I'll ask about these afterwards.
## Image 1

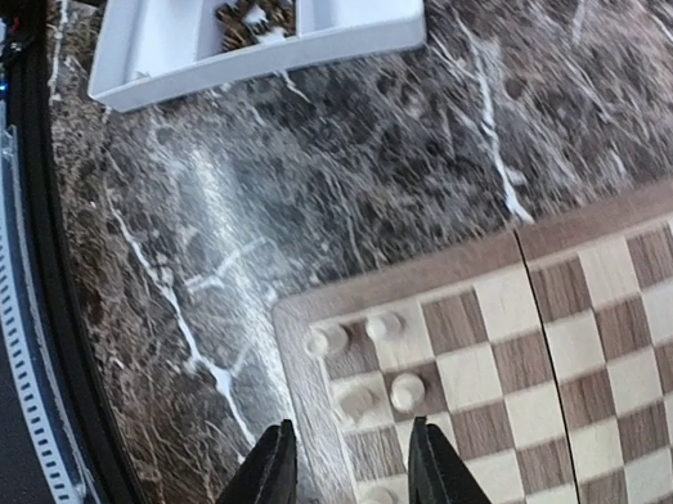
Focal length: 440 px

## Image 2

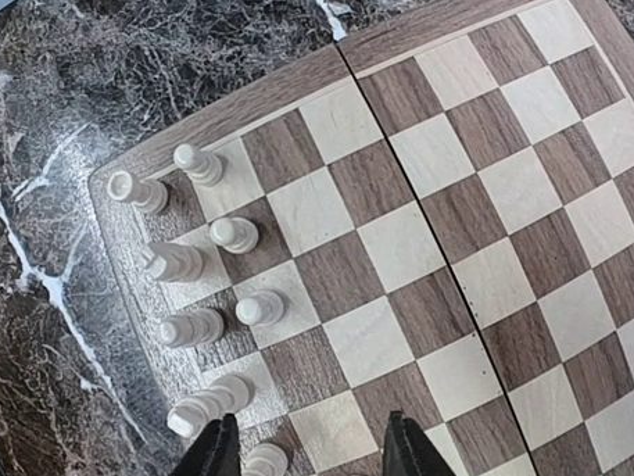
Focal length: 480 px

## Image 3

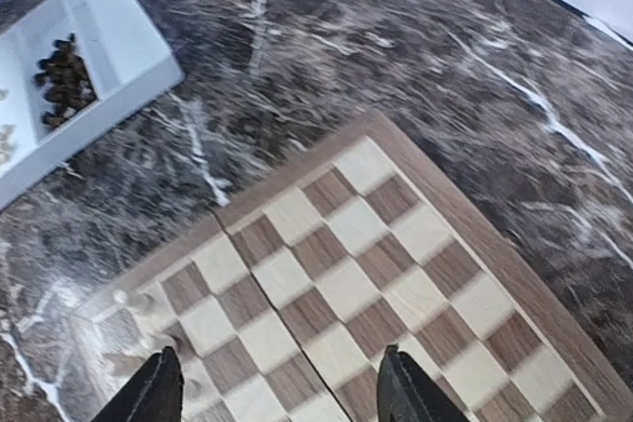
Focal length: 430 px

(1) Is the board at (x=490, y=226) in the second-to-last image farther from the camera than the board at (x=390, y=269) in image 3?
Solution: no
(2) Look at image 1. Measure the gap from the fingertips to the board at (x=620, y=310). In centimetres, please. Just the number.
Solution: 17.8
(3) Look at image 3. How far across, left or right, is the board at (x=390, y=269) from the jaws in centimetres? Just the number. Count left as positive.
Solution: -6.9
